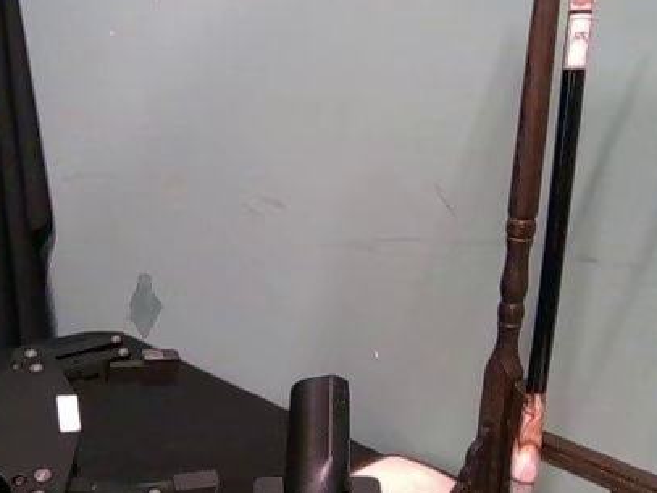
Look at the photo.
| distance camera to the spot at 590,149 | 37.9 cm. |
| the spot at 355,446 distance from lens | 50.4 cm. |
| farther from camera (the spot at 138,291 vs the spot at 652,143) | The spot at 138,291. |
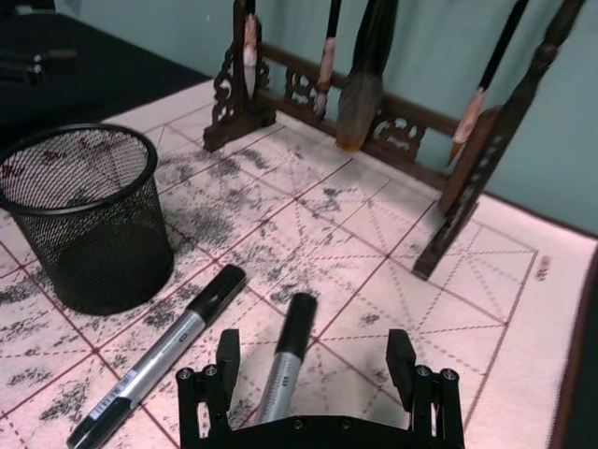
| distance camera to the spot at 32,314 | 24.6 cm. |
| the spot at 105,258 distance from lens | 21.8 cm. |
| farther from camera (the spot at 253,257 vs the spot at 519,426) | The spot at 253,257. |
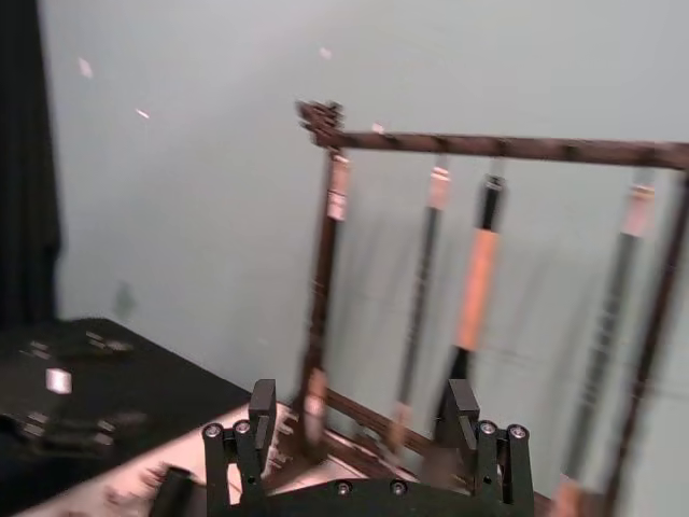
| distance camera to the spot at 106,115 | 86.2 cm. |
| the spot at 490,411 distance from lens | 42.5 cm. |
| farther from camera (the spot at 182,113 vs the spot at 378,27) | The spot at 182,113. |
